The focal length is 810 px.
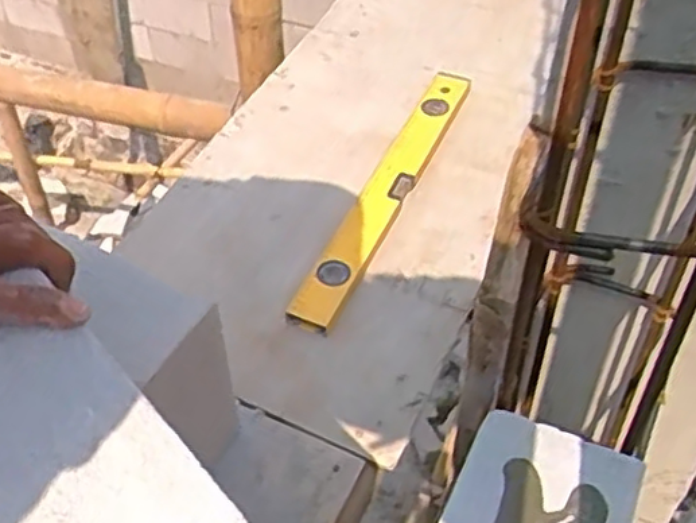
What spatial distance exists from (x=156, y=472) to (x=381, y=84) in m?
0.953

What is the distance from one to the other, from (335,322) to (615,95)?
1.285ft

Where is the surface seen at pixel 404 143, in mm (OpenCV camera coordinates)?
(75, -156, 1078)

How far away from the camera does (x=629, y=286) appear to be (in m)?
0.715

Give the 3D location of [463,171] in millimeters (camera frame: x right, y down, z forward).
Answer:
(151, -117, 1069)

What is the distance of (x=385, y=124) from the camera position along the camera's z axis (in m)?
1.116

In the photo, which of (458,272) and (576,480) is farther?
(458,272)

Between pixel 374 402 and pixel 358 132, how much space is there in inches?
17.08

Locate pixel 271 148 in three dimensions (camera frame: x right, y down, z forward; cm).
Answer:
(-10.5, -15.3, 110.3)

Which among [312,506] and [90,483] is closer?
[90,483]

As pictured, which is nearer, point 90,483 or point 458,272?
point 90,483

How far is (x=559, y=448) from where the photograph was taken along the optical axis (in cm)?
50.4

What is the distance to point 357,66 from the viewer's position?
123.9cm

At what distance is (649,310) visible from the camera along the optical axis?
729 millimetres

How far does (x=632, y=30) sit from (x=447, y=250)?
0.422 m

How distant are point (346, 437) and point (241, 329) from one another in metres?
0.160

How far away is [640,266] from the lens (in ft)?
2.272

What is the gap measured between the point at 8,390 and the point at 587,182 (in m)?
0.492

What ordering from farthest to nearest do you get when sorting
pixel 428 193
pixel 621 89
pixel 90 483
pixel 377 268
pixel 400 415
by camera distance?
1. pixel 428 193
2. pixel 377 268
3. pixel 400 415
4. pixel 621 89
5. pixel 90 483

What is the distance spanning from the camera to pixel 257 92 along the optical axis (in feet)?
3.912

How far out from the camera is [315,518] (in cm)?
72.4

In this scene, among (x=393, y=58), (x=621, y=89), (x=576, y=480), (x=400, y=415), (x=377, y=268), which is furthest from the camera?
(x=393, y=58)

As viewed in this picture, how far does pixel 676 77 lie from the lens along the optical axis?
57.5 centimetres
